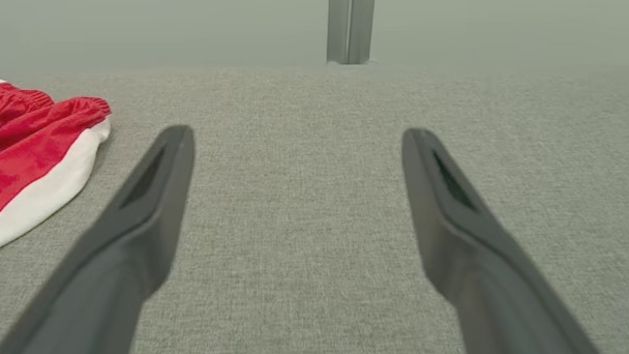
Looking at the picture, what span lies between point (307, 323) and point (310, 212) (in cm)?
7.6

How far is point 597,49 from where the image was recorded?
87.5cm

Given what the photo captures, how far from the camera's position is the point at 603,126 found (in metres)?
0.403

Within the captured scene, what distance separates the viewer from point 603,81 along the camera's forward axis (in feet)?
1.602

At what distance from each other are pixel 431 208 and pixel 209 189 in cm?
24.9

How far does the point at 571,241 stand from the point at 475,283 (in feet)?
0.823

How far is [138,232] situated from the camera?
0.077 metres

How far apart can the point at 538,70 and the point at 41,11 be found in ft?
2.351

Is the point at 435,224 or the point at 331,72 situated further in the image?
the point at 331,72

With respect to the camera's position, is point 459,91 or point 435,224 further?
point 459,91

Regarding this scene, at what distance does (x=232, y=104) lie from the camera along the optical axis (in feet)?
1.383

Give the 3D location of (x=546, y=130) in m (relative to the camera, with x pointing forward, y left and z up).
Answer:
(0.397, -0.179, 0.037)

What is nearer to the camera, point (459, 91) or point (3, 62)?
point (459, 91)

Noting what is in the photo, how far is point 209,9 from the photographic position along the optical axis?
774mm

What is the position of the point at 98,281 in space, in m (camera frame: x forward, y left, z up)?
(0.069, 0.030, -0.014)

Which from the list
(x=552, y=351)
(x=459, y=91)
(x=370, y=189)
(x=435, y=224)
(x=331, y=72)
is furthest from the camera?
(x=331, y=72)

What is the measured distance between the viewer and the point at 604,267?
28.5 centimetres

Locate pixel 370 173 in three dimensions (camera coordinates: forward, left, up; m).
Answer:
(0.343, -0.038, 0.003)

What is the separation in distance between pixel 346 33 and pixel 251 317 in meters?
0.651

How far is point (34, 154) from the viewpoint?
12.93 inches

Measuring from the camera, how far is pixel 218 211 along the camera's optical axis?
1.014ft

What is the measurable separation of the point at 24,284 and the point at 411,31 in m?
0.715

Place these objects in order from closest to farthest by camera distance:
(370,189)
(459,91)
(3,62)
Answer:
(370,189)
(459,91)
(3,62)
